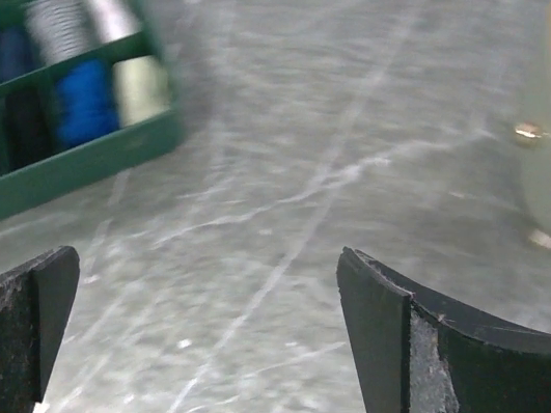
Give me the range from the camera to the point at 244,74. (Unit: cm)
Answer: 51.1
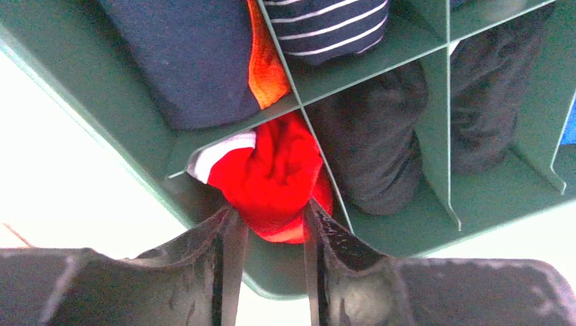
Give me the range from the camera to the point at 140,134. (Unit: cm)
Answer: 10.8
